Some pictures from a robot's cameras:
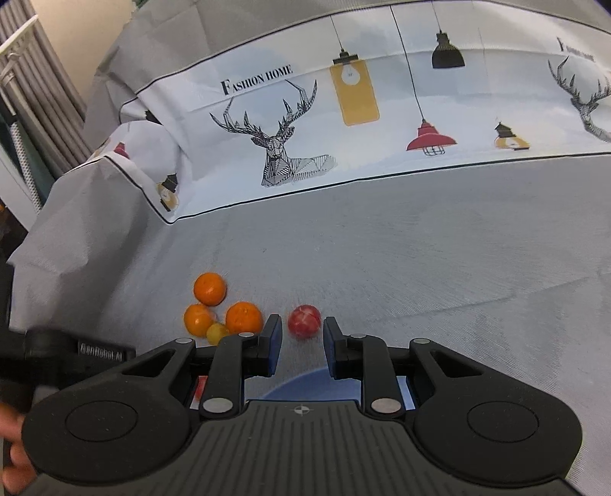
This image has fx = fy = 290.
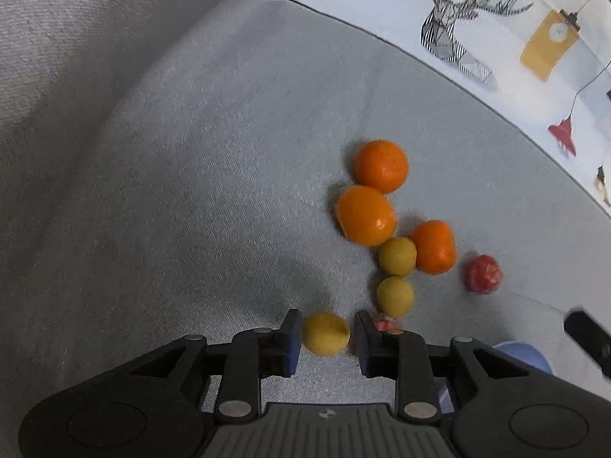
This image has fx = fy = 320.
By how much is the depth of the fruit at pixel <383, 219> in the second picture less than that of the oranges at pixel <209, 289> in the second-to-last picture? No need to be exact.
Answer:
11 cm
